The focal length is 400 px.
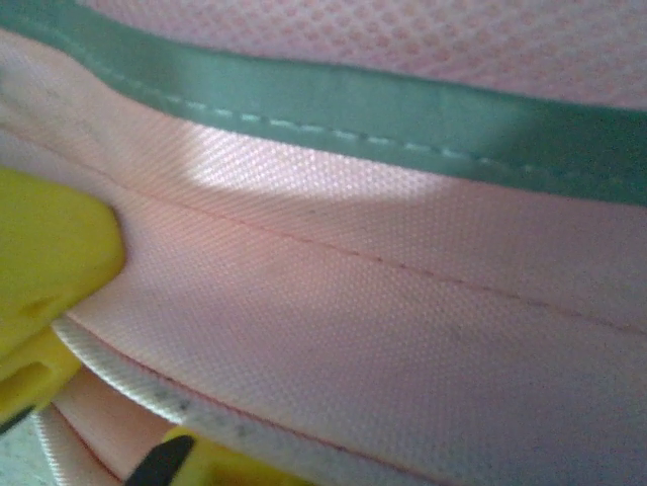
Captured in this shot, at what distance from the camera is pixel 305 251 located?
0.228 ft

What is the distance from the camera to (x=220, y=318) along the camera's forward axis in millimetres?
70

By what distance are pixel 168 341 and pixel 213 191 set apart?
0.027m

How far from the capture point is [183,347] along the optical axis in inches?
2.63

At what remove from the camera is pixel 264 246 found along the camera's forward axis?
0.070 meters

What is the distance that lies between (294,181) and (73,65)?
0.045 metres

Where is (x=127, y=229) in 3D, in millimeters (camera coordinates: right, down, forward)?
(-37, -3, 74)

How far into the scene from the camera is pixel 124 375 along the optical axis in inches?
2.60

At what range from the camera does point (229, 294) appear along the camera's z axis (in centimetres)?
7.1

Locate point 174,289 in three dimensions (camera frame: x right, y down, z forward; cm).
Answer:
(-2.7, 0.8, 7.1)

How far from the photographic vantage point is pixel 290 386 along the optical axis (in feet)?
0.206

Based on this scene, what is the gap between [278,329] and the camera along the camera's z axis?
0.068 m

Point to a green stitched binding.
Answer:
[334,106]

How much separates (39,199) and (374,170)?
0.180 feet

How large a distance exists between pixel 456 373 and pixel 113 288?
0.200ft

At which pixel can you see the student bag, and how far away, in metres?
(383, 304), 0.067 metres

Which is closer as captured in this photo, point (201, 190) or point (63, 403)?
point (201, 190)

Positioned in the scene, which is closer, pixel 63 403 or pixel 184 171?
pixel 184 171

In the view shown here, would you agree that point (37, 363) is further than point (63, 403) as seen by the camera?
No
